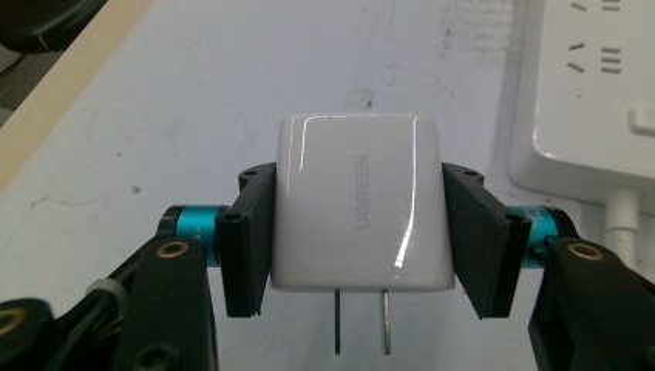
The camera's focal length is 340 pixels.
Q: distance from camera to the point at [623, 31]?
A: 16.2 centimeters
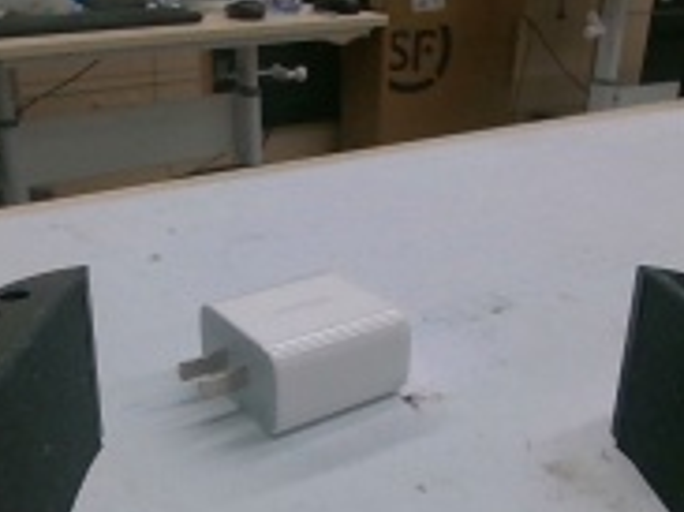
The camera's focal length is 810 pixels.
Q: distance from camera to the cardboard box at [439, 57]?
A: 258.6 centimeters
